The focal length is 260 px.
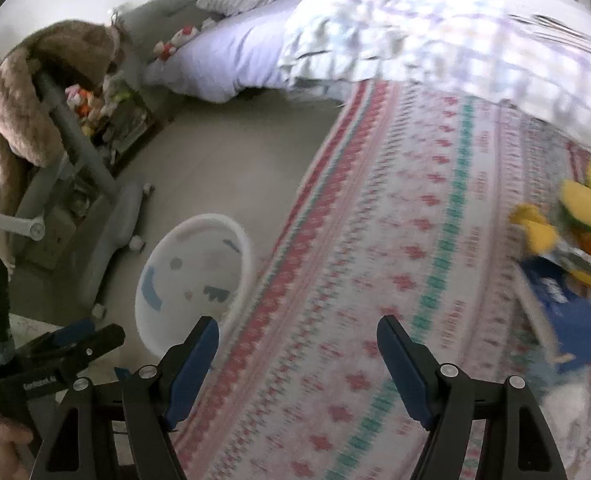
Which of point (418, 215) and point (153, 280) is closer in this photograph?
point (418, 215)

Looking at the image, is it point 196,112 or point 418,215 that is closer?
point 418,215

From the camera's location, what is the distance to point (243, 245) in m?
0.265

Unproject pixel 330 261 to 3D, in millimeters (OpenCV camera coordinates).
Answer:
(30, 18, 219)

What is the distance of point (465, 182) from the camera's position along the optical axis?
0.685 ft

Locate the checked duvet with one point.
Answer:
(444,33)

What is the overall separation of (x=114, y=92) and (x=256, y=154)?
41.43 inches

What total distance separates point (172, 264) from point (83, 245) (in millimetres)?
969

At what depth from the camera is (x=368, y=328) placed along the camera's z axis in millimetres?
182

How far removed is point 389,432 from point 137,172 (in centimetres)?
146.9

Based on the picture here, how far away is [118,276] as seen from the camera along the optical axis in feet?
2.664

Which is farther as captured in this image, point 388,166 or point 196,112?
point 196,112

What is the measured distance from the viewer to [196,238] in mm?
345

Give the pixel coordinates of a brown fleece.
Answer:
[25, 96]

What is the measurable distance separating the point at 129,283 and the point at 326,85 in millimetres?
857

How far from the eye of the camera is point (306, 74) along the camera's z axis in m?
0.390

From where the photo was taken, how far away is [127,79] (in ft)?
3.369

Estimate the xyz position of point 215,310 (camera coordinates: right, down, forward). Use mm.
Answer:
(-141, 122, 427)

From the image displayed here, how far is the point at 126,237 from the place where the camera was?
79.1 centimetres
